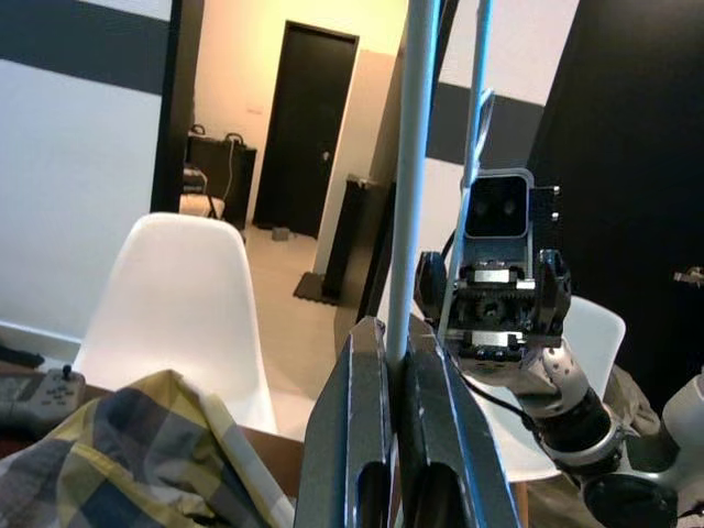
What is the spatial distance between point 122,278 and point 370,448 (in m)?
1.086

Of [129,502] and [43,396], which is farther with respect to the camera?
[43,396]

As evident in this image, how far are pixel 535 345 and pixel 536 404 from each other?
0.111 meters

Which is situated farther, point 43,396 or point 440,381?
point 43,396

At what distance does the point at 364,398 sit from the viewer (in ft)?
0.243

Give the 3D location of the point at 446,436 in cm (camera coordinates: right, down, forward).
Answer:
(1.4, 2.6, 6.8)

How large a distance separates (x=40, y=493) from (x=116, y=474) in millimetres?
45

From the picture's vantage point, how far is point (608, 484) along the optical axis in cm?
34.6

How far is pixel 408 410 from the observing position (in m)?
0.077

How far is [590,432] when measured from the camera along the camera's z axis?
1.125 feet

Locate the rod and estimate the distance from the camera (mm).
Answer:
(415,165), 72 mm

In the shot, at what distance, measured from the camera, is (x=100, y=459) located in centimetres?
33.3

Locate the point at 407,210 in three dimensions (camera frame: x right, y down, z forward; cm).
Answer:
(0.9, -0.9, 7.6)

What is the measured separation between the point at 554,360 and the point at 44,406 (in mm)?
477

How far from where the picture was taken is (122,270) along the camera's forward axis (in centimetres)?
101.9

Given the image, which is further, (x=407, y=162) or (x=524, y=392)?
(x=524, y=392)

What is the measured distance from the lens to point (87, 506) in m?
0.304

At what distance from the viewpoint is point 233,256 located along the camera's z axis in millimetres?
1122
